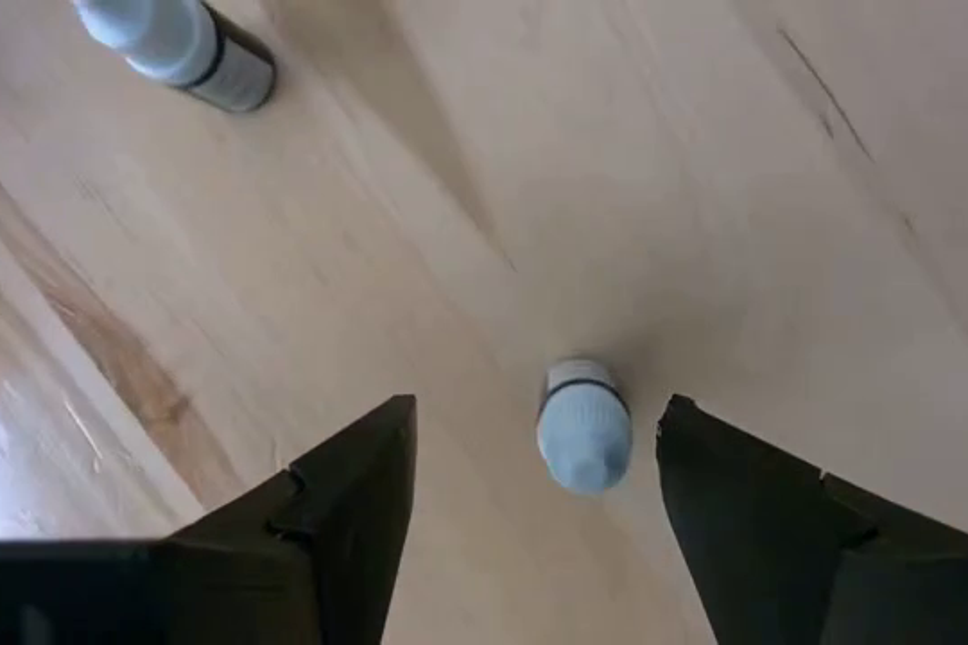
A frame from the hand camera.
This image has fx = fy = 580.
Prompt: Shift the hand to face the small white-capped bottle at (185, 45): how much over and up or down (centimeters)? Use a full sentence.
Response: The alignment correction needed for the small white-capped bottle at (185, 45) in the tool frame is 7.0 cm to the left and 6.9 cm up.

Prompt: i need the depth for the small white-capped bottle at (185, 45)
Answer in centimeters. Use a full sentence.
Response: Looking through the camera, the small white-capped bottle at (185, 45) is about 11.1 cm away.

